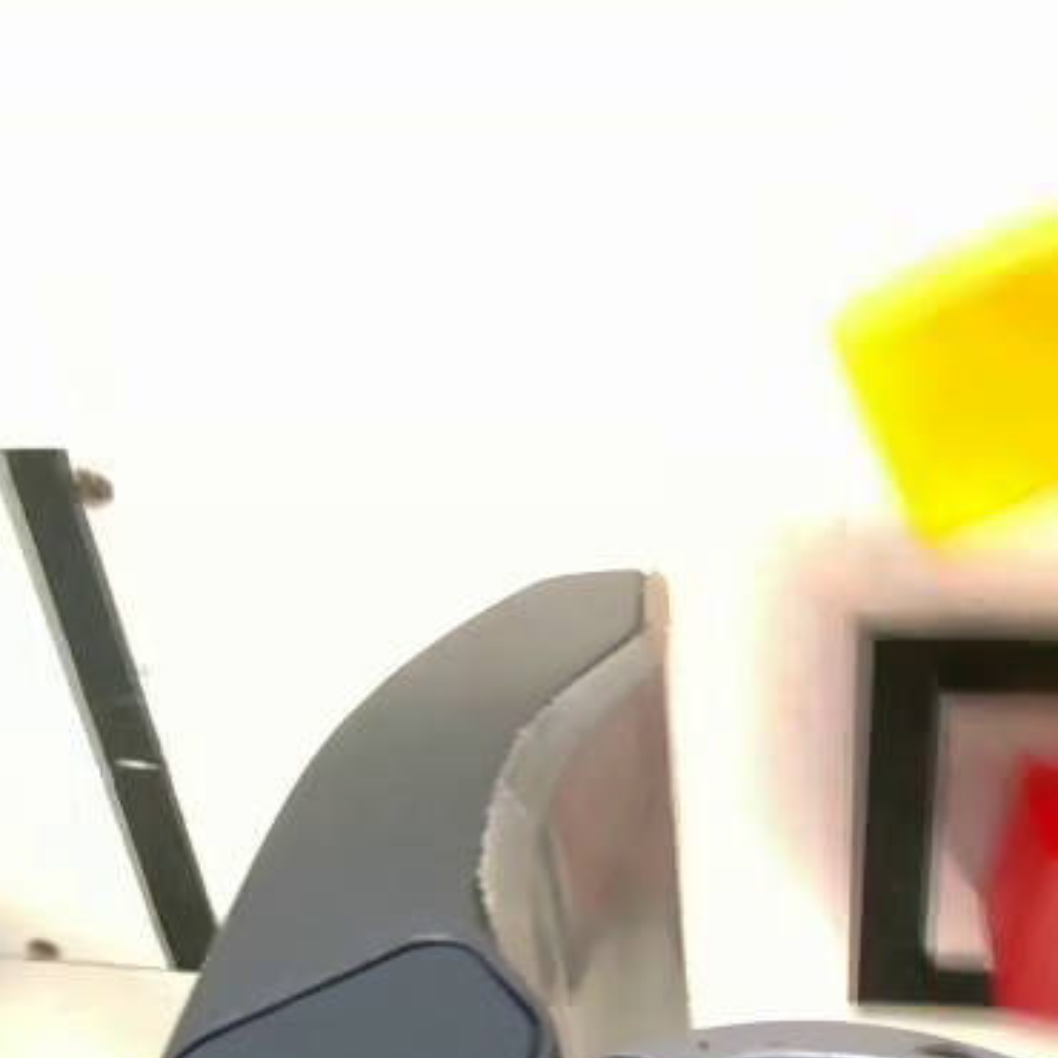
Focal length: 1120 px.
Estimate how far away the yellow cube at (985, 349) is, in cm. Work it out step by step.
Real size ~ 3.8 cm
Edge pixels: (946, 259), (1046, 487)
Apparent size = sqrt((1046 - 946)**2 + (487 - 259)**2) = 249 px
Depth = focal length * real size / apparent size = 1120 * 3.8 / 249 = 17.1 cm
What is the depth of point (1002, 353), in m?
0.169
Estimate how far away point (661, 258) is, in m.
0.208
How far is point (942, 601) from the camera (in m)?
0.231
